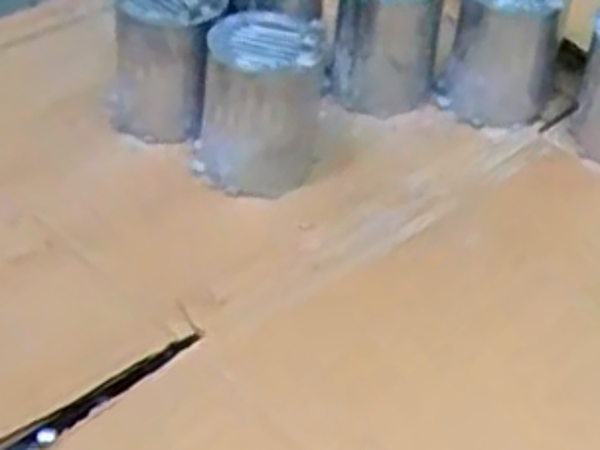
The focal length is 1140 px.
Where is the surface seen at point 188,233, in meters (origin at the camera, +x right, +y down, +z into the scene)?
(-0.081, 0.006, 0.829)

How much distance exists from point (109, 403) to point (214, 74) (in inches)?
9.92

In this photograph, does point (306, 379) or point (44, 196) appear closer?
point (306, 379)

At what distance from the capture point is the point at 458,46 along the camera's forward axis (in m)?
0.919

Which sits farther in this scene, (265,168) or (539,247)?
(265,168)

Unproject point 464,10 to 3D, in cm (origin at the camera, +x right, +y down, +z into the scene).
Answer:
(12.9, -16.8, 89.9)

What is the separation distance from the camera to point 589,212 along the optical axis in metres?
0.864

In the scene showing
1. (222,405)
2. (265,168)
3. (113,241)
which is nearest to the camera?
(222,405)

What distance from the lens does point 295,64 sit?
0.813m

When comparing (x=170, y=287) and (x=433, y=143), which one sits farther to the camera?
(x=433, y=143)

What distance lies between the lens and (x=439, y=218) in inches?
33.71

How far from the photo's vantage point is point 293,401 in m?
0.725

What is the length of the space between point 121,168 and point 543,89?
349mm

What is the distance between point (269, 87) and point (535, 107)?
0.823ft

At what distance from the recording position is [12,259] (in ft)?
2.666

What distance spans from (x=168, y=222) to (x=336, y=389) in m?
0.194

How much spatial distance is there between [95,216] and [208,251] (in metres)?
0.096

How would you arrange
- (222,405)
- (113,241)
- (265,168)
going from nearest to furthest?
1. (222,405)
2. (113,241)
3. (265,168)

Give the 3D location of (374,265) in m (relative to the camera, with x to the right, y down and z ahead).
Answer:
(0.052, 0.029, 0.807)

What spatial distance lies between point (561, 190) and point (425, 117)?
13.6cm

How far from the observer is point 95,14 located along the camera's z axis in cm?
101.5

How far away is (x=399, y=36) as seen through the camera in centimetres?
92.3

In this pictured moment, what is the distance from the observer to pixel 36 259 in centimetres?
81.6
